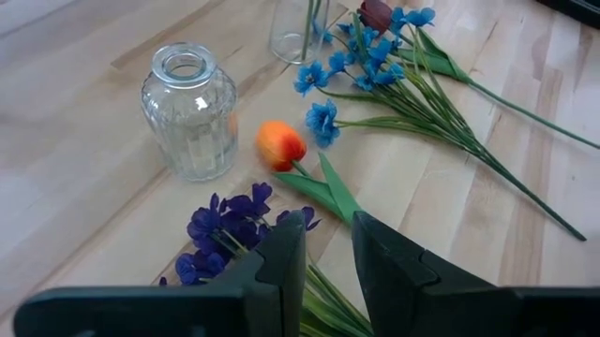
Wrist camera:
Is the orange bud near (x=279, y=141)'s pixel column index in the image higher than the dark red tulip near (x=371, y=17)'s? No.
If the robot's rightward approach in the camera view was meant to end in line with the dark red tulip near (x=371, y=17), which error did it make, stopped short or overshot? Stopped short.
